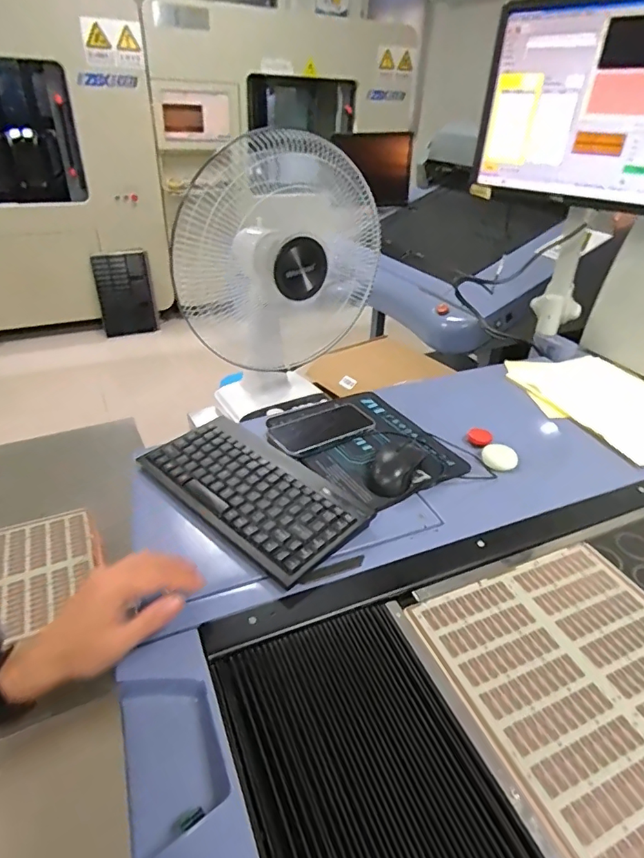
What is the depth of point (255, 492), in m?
0.614
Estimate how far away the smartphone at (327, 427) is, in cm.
76.0
